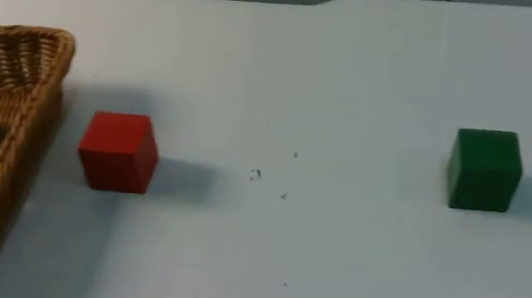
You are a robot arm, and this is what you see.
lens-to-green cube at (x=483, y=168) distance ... 477 millimetres
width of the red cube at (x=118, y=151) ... 73 millimetres
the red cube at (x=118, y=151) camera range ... 495 millimetres
